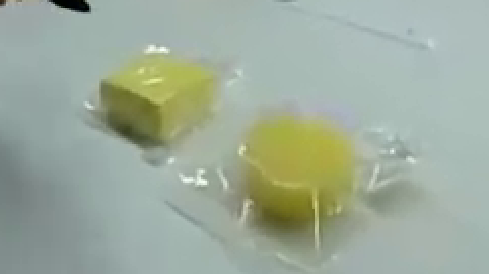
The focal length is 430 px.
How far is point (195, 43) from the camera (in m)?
0.521
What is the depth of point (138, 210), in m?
0.296
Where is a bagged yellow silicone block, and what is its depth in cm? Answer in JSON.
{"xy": [159, 94], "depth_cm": 34.5}
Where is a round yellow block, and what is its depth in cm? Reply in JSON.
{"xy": [299, 159], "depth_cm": 28.1}
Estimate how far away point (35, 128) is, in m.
0.378
